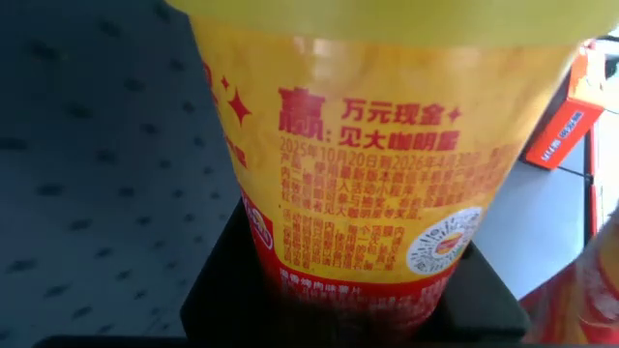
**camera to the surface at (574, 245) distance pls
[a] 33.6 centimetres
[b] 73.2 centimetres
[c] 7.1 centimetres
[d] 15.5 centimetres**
[a] 33.6 centimetres

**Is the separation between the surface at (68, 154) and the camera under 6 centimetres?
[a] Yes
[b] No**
[b] No

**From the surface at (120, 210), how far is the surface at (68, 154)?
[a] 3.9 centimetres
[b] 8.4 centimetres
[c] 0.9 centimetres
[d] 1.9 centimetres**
[a] 3.9 centimetres

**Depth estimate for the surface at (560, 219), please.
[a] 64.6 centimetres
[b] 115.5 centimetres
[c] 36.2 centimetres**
[c] 36.2 centimetres

